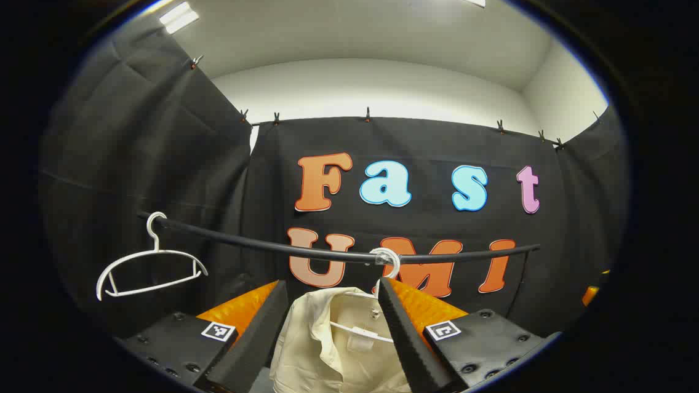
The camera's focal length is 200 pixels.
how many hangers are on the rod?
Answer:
there are two hangers on the rod.
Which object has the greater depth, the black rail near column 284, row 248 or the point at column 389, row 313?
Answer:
black rail near column 284, row 248
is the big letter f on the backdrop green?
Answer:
no, the big letter f is orange.
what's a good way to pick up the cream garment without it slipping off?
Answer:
grip its hanger near the hook and lift it gently, keeping it level so the fabric stays on.
